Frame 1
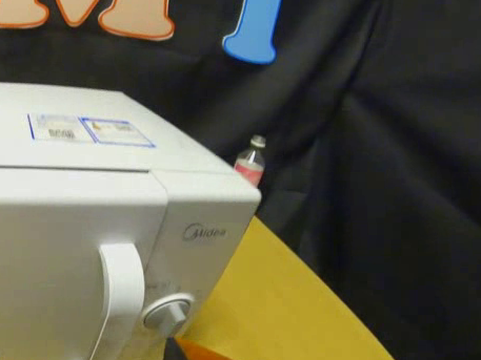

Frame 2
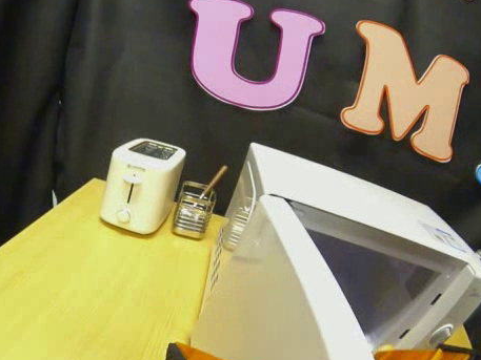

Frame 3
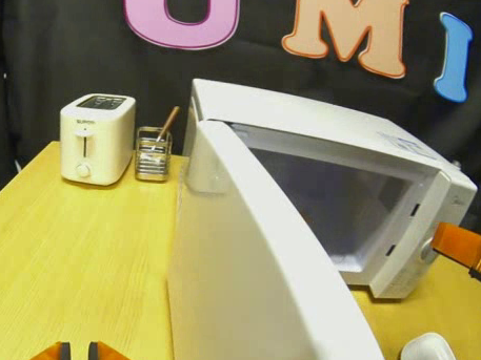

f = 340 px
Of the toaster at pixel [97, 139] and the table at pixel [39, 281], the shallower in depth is the table.
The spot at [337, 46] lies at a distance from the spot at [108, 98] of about 0.569 metres.
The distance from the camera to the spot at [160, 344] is 0.323 metres.
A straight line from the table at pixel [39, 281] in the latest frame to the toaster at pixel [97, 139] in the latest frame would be 0.316 metres long.
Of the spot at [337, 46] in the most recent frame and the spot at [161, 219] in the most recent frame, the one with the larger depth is the spot at [337, 46] in the most recent frame.
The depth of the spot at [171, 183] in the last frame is 0.685 metres.
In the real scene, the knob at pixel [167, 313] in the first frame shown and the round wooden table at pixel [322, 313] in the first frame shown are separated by 0.336 metres, point to point.
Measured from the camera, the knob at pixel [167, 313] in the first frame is 0.208 metres away.
